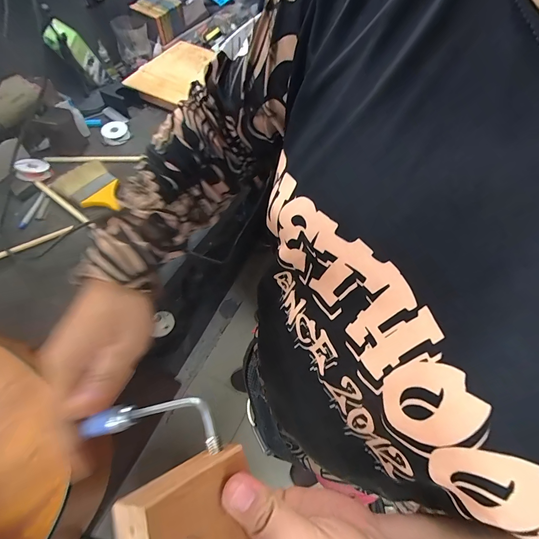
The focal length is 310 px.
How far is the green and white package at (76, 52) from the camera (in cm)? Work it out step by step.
Endpoints: (46, 25), (109, 81)
True size ≈ 22.0 cm
Size in the image = √((109 − 46)² + (81 − 25)²) = 84 px
Distance from the camera = focal length × true size / size in the image = 310 × 22.0 / 84 = 81.2 cm
